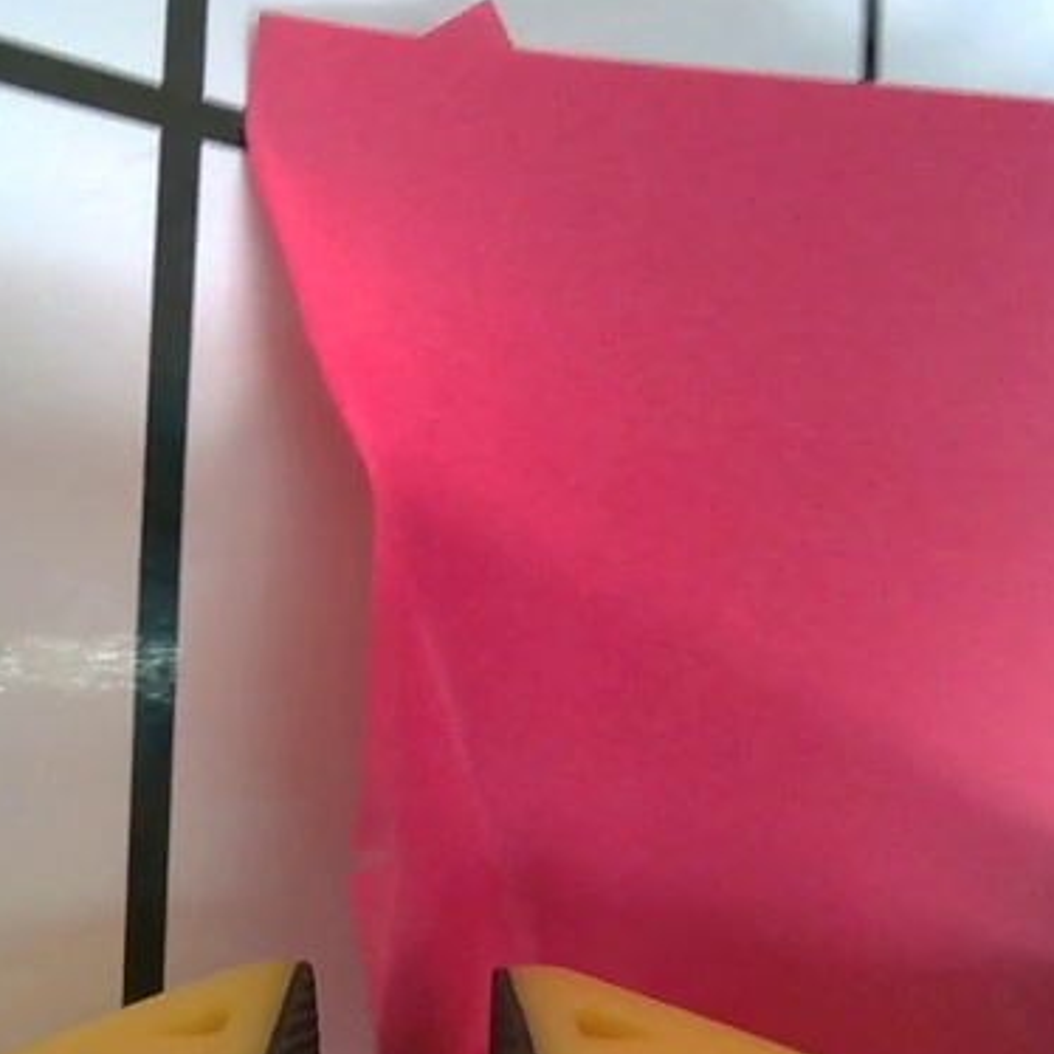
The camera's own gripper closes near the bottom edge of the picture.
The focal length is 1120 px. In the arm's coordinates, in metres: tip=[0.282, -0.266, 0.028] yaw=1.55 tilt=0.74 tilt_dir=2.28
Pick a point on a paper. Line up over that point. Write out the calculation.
Paper: pixel (824, 821)
Where the gripper would land: (299, 960)
Gap right in the picture ≈ 0.034 m
Gap up in the picture ≈ 0.016 m
Picture right, in the arm's axes = (cos(yaw), sin(yaw)) = (cos(1.55), sin(1.55)) = (0.021, 1.000)
Picture up, in the arm's axes = (-sin(yaw), cos(yaw)) = (-1.000, 0.021)
Move = gap right × picture right + gap up × picture up = 0.034 × (0.021, 1.000) + 0.016 × (-1.000, 0.021) = (-0.015, 0.034) m
New position = tip + move = (0.282, -0.266) + (-0.015, 0.034) = (0.267, -0.232) m
Length of the move = √((-0.015)² + 0.034²) = 0.037 m
Lined up to begin with (within 0.02 m)? 0.037 ≥ 0.02, so no
